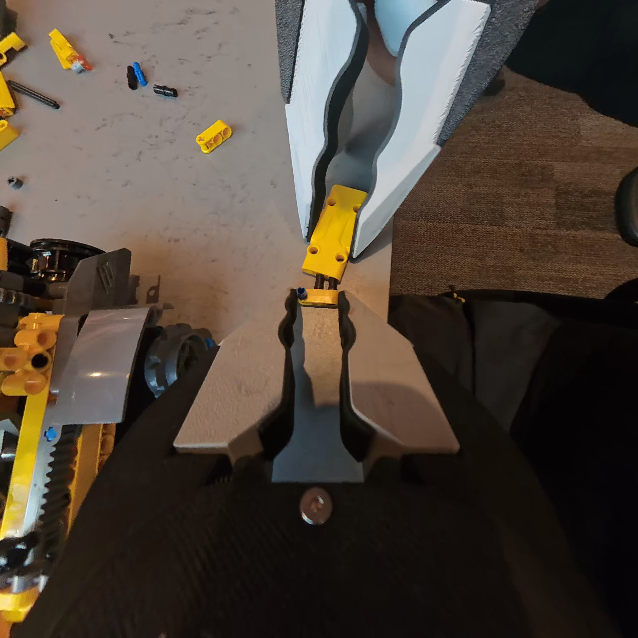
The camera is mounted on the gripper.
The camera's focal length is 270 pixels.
nearer the camera, the black pin near [132, 78] or the point at [427, 136]:
The point at [427, 136].
the point at [474, 422] or the small yellow connector near [319, 297] farther away:
The small yellow connector near [319, 297].
camera distance the thin black axle near [34, 95] minus the point at [445, 11]:
10.1 cm.
true distance the small yellow connector near [319, 297] to the thin black axle near [34, 95]:
26.1 cm.
the point at [421, 36] camera distance:
9.9 cm.
real distance the black pin near [132, 78] to the point at [421, 36]:
20.7 cm.
distance camera to the point at [479, 205]:
88.1 cm.
camera distance the point at [188, 2] minus the point at [616, 587]:
7.9 cm.
